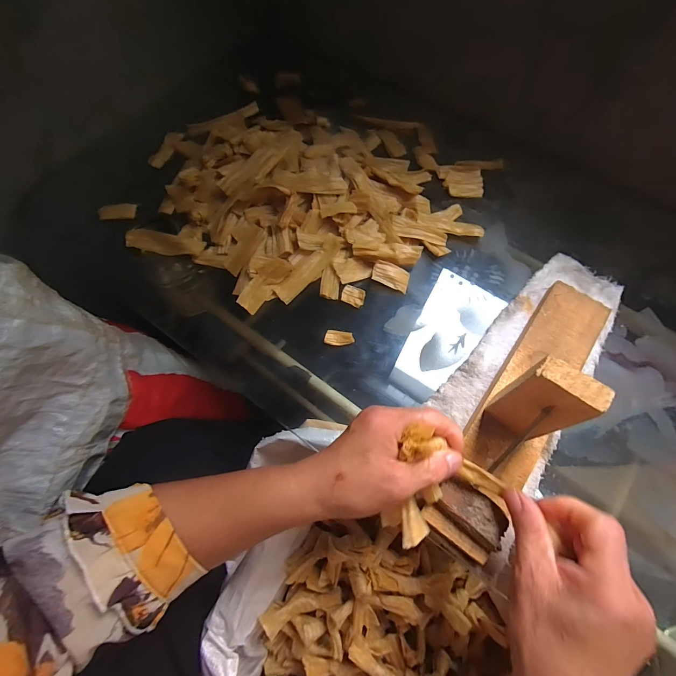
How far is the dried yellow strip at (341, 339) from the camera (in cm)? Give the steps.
Endpoints: (324, 337), (354, 341)
Real span ≈ 3.2 cm
Span in pixels = √((354 − 324)² + (341 − 337)²) = 30 px
Focal length ≈ 340 px
Distance = focal length × real span / span in pixels = 340 × 3.2 / 30 = 36.3 cm
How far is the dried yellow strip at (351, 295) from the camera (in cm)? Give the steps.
Endpoints: (341, 292), (364, 300)
Real span ≈ 2.7 cm
Span in pixels = √((364 − 341)² + (300 − 292)²) = 24 px
Distance = focal length × real span / span in pixels = 340 × 2.7 / 24 = 38.3 cm
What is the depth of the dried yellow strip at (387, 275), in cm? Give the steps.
Endpoints: (372, 267), (408, 283)
Real span ≈ 4.4 cm
Span in pixels = √((408 − 372)² + (283 − 267)²) = 39 px
Distance = focal length × real span / span in pixels = 340 × 4.4 / 39 = 38.4 cm
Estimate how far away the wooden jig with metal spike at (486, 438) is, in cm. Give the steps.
Endpoints: (563, 283), (455, 526)
Real span ≈ 21.3 cm
Span in pixels = √((563 − 455)² + (526 − 283)²) = 266 px
Distance = focal length × real span / span in pixels = 340 × 21.3 / 266 = 27.2 cm
